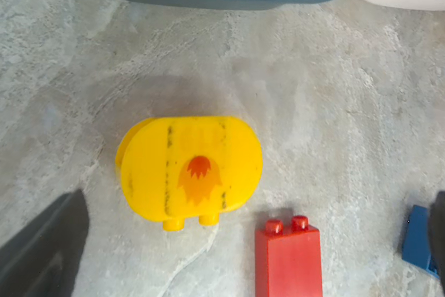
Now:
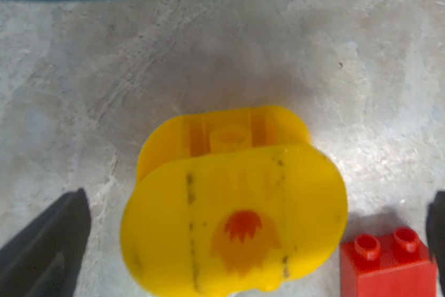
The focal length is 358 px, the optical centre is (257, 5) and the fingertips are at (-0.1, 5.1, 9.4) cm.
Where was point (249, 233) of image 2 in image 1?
[203, 172]
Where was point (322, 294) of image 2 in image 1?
[241, 276]
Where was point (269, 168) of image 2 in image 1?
[217, 129]
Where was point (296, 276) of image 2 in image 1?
[229, 209]
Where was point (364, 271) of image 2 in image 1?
[272, 238]
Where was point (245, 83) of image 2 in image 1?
[196, 99]
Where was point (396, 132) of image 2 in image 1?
[291, 144]
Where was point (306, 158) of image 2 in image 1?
[239, 126]
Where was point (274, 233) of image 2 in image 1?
[218, 174]
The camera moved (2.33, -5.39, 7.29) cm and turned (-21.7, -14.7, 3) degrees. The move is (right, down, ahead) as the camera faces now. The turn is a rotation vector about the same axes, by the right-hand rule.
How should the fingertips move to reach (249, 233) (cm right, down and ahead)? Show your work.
Match in image 1: (203, 172)
Lens distortion: small
With the camera's turn undone = (203, 172) rotated by (21.7, 14.7, -3) degrees = (302, 25)
Disparity in y = 25 - 233 = -208 px
Pixels from centre = 25 - 5 = 20 px
Depth = (focal length * move down - pixels from centre * move ahead) / disparity = (358 * (-5.39) - 20 * 7.29) / (-208) = (-1929.62 - 145.8) / (-208) = -2075.42 / (-208) = 10.0 cm
Right of the camera: about -0.2 cm
Down from the camera: about 5.9 cm
Offset = (right, down, depth) - fingertips = (-0.2, 5.9, 10.0) - (-0.1, 5.1, 9.4) = (-0.1, 0.8, 0.6) cm
Between the fingers? maybe
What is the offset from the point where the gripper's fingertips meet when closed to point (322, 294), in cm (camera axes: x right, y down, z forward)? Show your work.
Match in image 1: (241, 276)
Lens distortion: small
With the camera's turn undone = (241, 276) rotated by (21.7, 14.7, -3) degrees = (339, 105)
Disparity in y = 105 - 294 = -189 px
Pixels from centre = 105 - 5 = 100 px
Depth = (focal length * move down - pixels from centre * move ahead) / disparity = (358 * (-5.39) - 100 * 7.29) / (-189) = (-1929.62 - 729) / (-189) = -2658.62 / (-189) = 14.1 cm
Right of the camera: about 2.6 cm
Down from the camera: about 10.6 cm
Offset = (right, down, depth) - fingertips = (2.6, 10.6, 14.1) - (-0.1, 5.1, 9.4) = (2.7, 5.5, 4.7) cm
Between the fingers? no
